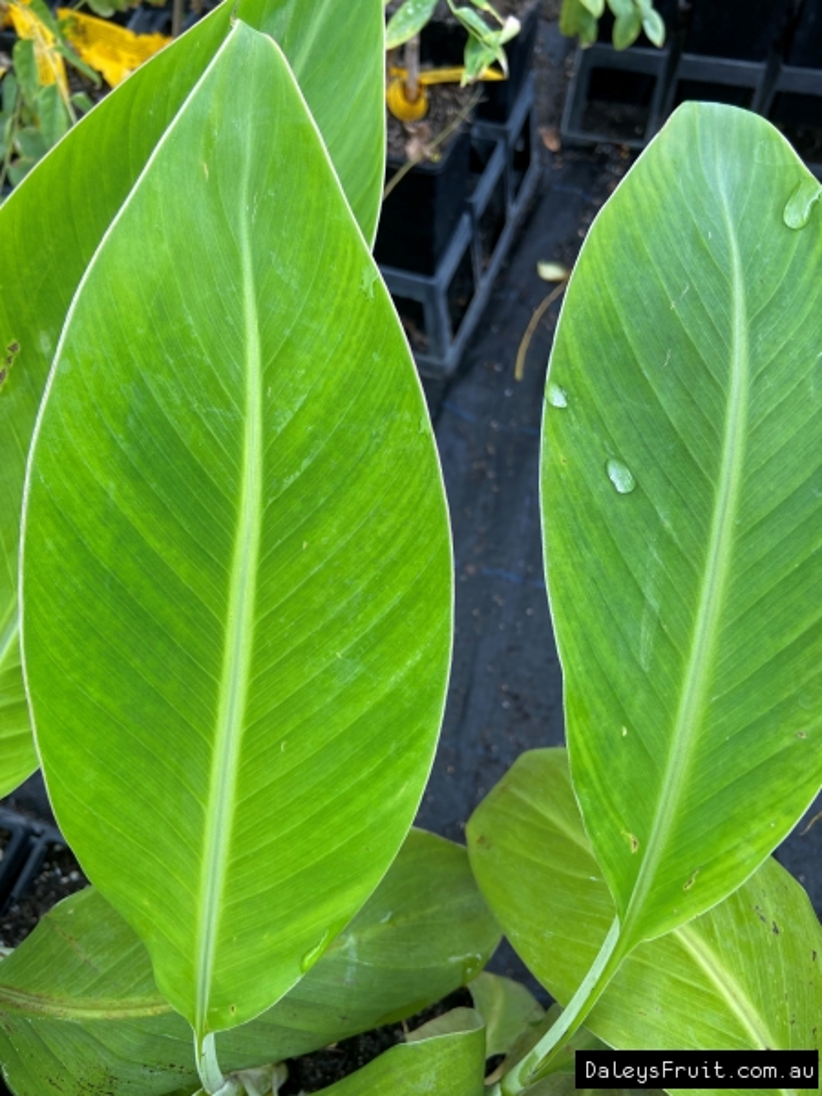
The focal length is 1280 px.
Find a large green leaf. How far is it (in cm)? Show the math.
Position in the image: (234, 556)
Endpoints: (234, 30), (234, 1023)
Apparent span = 1023 - 30 = 993 px
True span ~ 27.7 cm
Distance = focal length * true span / apparent span = 1280 * 27.7 / 993 = 35.7 cm
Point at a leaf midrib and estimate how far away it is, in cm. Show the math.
Position in the image: (232, 625)
Endpoints: (203, 1034), (247, 158)
Apparent span = sqrt((247 - 203)**2 + (1034 - 158)**2) = 877 px
True span ~ 25.3 cm
Distance = focal length * true span / apparent span = 1280 * 25.3 / 877 = 36.9 cm
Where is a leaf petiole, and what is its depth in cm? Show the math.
Position in the image: (569, 1016)
Endpoints: (512, 1095), (623, 937)
Apparent span = sqrt((623 - 512)**2 + (1095 - 937)**2) = 193 px
True span ~ 6.3 cm
Distance = focal length * true span / apparent span = 1280 * 6.3 / 193 = 41.8 cm
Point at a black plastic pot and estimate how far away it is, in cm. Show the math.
Position in the image: (424, 209)
Endpoints: (395, 267), (464, 130)
Apparent span = sqrt((464 - 395)**2 + (267 - 130)**2) = 153 px
True span ~ 9.0 cm
Distance = focal length * true span / apparent span = 1280 * 9.0 / 153 = 75.3 cm
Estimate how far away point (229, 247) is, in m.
0.341
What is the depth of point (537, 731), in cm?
73.6
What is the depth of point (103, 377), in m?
0.342
